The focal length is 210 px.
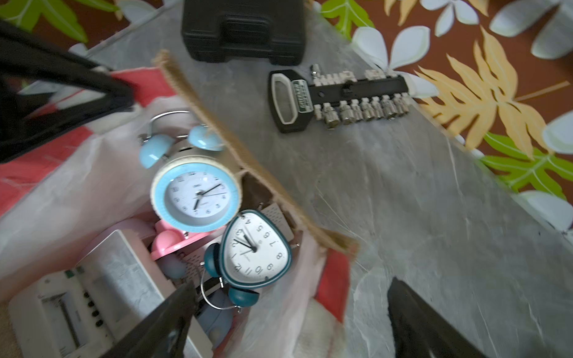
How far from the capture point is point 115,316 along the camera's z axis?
20.9 cm

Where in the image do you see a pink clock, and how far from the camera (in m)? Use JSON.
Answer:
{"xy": [167, 242], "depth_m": 0.234}

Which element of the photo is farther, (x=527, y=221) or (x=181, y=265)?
(x=527, y=221)

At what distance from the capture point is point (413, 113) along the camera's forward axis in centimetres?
46.3

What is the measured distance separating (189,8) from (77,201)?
36.7 centimetres

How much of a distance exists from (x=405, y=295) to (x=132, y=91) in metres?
0.197

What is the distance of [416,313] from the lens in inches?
2.90

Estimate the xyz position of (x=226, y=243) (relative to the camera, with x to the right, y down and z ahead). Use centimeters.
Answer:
(-6.9, 6.9, 24.0)

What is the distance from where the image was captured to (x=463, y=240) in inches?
15.98

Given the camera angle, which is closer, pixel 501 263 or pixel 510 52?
pixel 510 52

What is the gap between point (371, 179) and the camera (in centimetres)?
41.3

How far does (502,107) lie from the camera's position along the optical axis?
385mm

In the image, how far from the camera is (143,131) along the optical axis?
18.0 cm

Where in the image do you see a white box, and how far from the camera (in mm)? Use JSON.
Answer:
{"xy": [72, 304], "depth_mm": 200}

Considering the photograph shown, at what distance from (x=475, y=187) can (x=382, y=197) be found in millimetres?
215

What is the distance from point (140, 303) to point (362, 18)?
603 millimetres

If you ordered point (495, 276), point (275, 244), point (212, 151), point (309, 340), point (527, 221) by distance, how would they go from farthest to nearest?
point (527, 221), point (495, 276), point (275, 244), point (212, 151), point (309, 340)

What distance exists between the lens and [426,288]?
0.375 metres

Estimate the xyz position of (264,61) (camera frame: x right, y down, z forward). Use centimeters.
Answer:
(-4.8, -23.6, 44.5)
